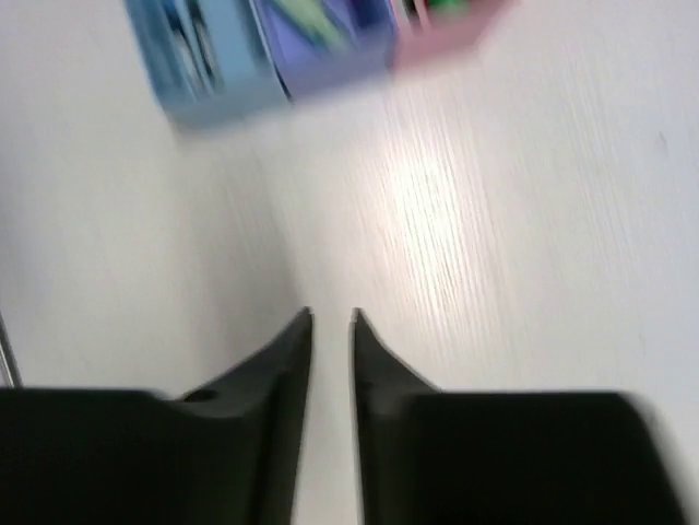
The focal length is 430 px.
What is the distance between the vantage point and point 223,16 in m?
0.308

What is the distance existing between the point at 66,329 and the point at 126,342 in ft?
0.159

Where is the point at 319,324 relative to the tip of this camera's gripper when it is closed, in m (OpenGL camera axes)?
(-0.017, -0.026, -0.183)

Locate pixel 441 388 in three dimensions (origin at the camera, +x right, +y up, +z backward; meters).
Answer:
(0.072, -0.094, -0.336)

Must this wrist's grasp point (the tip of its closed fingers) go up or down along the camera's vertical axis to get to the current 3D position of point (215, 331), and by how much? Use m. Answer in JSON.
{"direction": "down", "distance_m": 0.032}

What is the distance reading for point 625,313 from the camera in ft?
1.088

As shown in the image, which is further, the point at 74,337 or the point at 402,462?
the point at 74,337

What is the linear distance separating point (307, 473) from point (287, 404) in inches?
11.57

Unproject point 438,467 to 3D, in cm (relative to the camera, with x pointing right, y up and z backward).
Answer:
(0.6, -1.4, -3.0)

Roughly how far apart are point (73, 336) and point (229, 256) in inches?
5.51

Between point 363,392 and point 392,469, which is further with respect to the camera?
point 363,392

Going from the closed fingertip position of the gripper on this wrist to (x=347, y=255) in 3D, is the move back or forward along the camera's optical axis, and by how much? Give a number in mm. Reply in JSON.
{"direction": "forward", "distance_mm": 178}

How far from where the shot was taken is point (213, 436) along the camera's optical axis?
45mm

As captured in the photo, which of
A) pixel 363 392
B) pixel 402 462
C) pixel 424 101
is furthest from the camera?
pixel 424 101

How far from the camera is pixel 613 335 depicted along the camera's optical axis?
0.333 m

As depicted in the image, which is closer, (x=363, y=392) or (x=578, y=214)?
(x=363, y=392)

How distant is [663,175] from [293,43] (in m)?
0.296

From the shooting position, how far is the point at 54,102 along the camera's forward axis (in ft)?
1.040

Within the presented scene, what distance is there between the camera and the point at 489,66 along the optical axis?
31.5 cm

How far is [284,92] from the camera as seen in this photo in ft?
1.026

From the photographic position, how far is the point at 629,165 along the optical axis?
12.66 inches

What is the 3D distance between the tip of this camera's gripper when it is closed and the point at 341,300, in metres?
0.181

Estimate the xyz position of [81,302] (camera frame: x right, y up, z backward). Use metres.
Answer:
(-0.209, -0.026, -0.330)

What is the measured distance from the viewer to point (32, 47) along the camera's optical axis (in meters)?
0.314

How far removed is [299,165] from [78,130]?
0.169 metres

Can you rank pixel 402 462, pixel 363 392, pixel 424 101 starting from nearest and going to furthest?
1. pixel 402 462
2. pixel 363 392
3. pixel 424 101

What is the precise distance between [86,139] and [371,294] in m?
0.246
